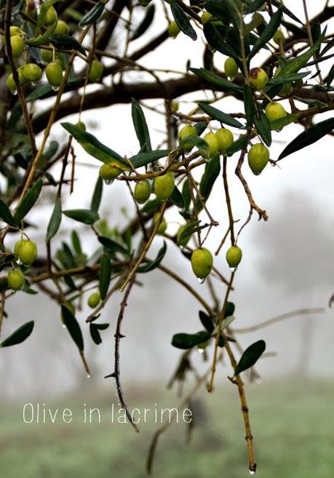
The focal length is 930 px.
width of the small unripe olive @ (201, 262)?
Answer: 1.6 centimetres
Grasp planning: width of the drooping twig @ (117, 344)?
Answer: 0.3 centimetres
I need the length of the drooping twig @ (117, 344).
Answer: 11.6 centimetres
Determine whether the narrow green leaf @ (94, 146) or the drooping twig @ (117, 344) is closer to the camera.
Answer: the narrow green leaf
Give me the width of the green olive @ (257, 158), please.
Answer: 1.4 centimetres
Hey, how wide's the narrow green leaf @ (94, 146)?
Answer: 1.0 centimetres
So how far away from us is the small unripe olive @ (201, 262) in this picture?
Answer: 68.7 centimetres
